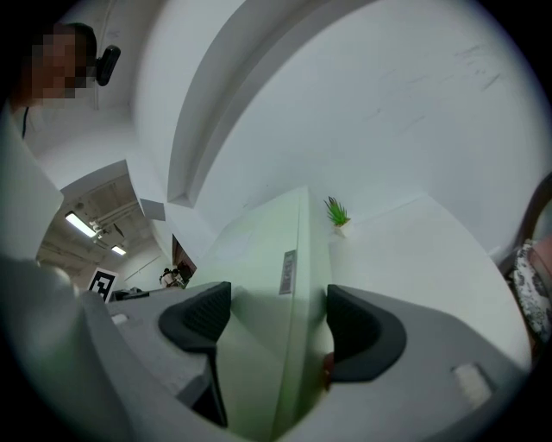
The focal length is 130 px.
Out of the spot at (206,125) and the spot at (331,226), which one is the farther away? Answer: The spot at (206,125)
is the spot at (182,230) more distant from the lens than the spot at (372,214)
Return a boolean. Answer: True
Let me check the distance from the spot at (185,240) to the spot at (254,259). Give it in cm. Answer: 108.8 cm
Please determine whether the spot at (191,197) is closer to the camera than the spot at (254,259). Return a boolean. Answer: False
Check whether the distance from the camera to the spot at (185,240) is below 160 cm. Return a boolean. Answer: True
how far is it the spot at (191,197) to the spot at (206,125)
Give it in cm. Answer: 60.7 cm
